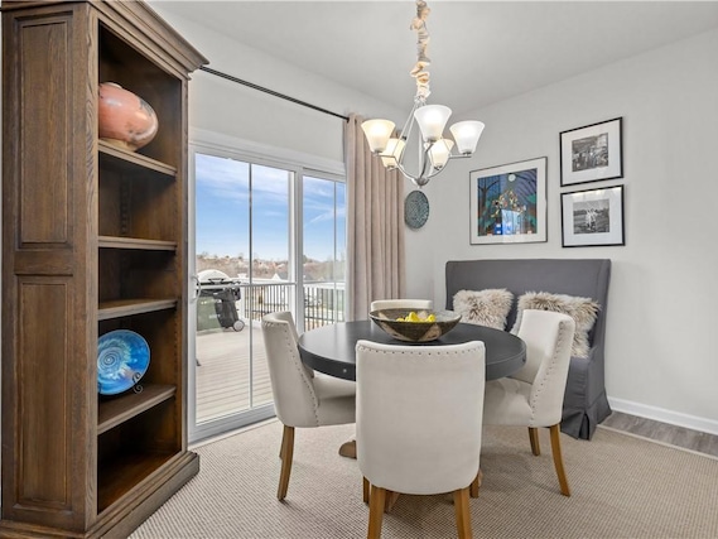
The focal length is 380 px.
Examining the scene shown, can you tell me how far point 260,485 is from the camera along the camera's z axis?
6.79 feet

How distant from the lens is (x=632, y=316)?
9.70 ft

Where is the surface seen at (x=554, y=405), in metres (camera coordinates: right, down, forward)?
(0.98, 0.68, 1.89)

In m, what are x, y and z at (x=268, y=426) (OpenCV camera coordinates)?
(-0.67, 1.17, 2.86)

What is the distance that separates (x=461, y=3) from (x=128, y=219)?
2.33 metres

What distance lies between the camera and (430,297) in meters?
4.31

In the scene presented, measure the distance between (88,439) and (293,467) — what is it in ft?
3.58

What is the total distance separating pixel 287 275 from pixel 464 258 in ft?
6.39

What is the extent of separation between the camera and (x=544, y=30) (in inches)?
103

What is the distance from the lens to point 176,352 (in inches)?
83.4

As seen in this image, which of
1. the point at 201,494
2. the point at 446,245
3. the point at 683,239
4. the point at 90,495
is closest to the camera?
the point at 90,495

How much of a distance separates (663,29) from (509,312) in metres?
2.30

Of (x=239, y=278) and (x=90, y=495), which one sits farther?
(x=239, y=278)

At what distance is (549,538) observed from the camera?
5.29ft

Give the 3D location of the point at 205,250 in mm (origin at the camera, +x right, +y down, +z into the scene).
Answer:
(-1064, -130, 2673)

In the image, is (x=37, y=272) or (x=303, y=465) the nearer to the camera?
(x=37, y=272)

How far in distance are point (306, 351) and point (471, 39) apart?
8.00 ft

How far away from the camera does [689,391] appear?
2699 millimetres

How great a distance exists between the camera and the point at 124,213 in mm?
2176

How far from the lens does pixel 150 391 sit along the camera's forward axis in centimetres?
203

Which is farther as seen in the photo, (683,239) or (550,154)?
(550,154)

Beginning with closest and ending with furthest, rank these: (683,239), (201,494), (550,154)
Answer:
(201,494)
(683,239)
(550,154)

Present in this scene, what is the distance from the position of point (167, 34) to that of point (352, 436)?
2577mm
